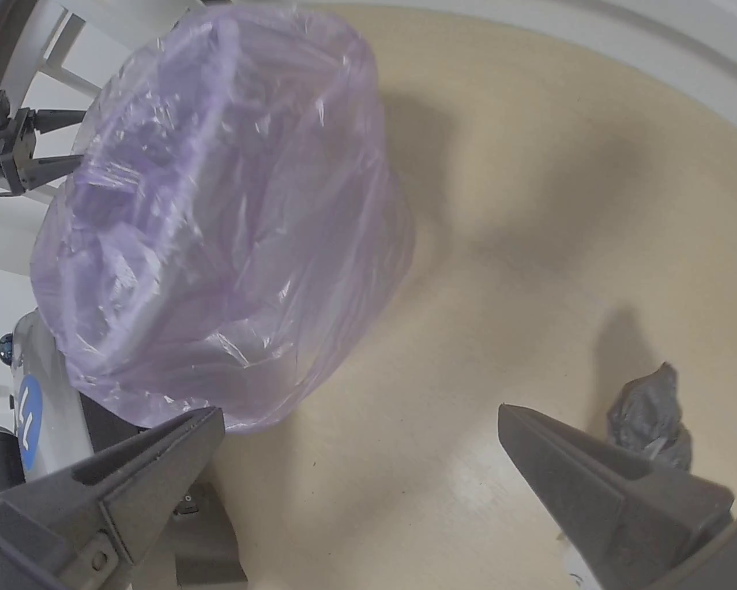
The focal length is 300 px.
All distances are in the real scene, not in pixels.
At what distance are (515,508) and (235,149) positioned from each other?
33.4 cm

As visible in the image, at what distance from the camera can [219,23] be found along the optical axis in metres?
0.102

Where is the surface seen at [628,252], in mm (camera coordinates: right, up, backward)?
(232, 32, -216)

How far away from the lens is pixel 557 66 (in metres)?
0.250

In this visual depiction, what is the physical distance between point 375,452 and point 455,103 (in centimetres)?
39.5

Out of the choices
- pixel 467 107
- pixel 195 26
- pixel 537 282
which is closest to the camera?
pixel 195 26

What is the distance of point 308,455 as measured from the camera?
0.323m

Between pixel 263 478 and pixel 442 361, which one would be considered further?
pixel 263 478

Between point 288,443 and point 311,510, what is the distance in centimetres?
8.4

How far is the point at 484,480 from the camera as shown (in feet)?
0.802

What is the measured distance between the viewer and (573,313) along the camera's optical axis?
23.4 cm

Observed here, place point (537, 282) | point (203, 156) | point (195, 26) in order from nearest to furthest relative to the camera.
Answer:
point (203, 156) → point (195, 26) → point (537, 282)

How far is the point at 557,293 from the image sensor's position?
242 mm

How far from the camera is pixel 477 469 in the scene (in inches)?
9.81

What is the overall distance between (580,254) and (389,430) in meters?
0.245

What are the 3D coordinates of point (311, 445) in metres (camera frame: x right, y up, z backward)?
(-0.064, -0.174, -0.323)

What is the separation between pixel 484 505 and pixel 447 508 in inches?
1.35

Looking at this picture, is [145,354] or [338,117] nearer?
[145,354]

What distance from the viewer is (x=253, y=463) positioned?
0.353 metres

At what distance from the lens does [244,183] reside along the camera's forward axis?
9.8 cm

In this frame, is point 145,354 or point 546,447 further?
point 145,354

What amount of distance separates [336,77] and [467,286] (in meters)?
0.215

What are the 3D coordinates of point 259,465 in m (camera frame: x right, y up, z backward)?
(-0.137, -0.223, -0.349)
